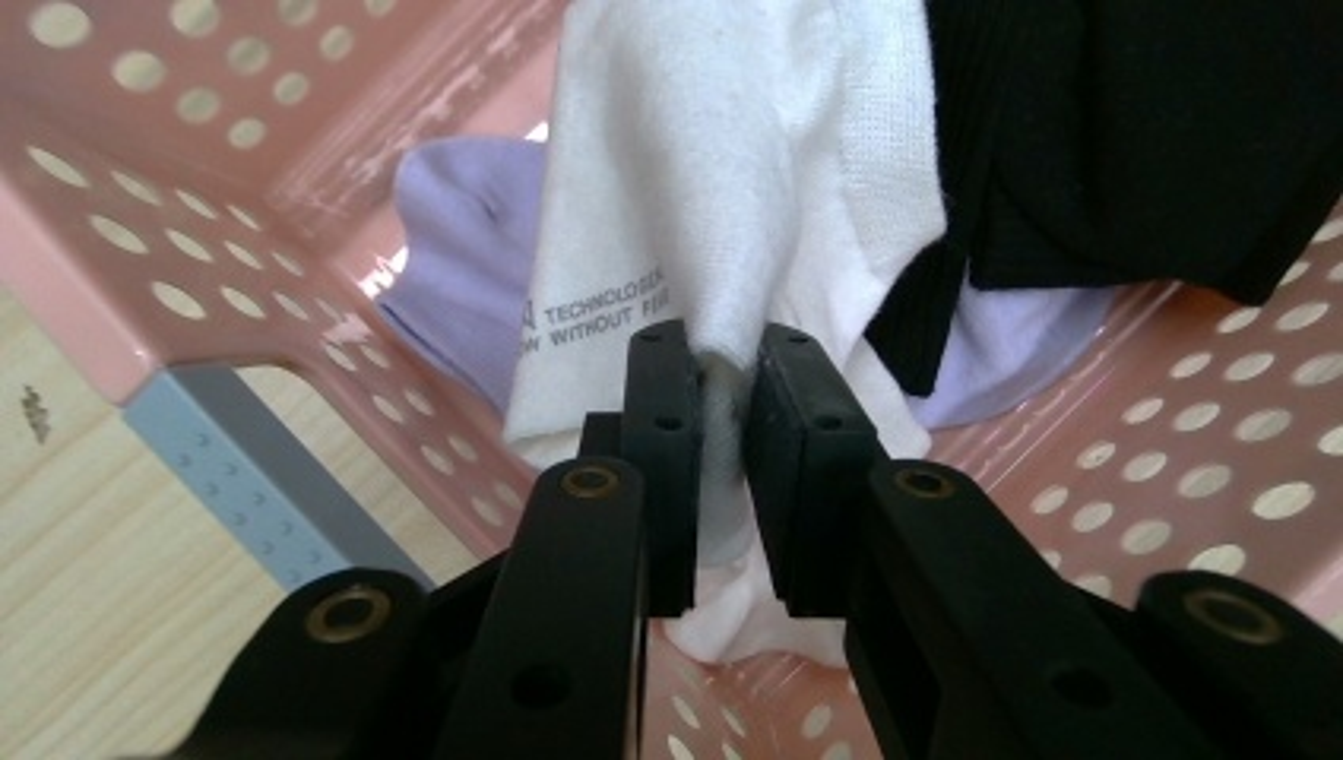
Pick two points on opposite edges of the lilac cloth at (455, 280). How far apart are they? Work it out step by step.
Physical size ≈ 6.0 cm
Edges: (443, 370), (476, 138)
Size in pixels = √((476 − 443)² + (370 − 138)²) = 234 px
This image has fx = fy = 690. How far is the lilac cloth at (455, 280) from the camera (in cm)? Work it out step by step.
Distance = focal length × physical size ÷ size in pixels = 690 × 6.0 ÷ 234 = 17.7 cm
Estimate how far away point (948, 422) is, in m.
0.179
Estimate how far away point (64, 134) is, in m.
0.123
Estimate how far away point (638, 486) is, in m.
0.074
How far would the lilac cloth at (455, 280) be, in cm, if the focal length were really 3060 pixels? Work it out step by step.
Distance = focal length × physical size ÷ size in pixels = 3060 × 6.0 ÷ 234 = 78.5 cm
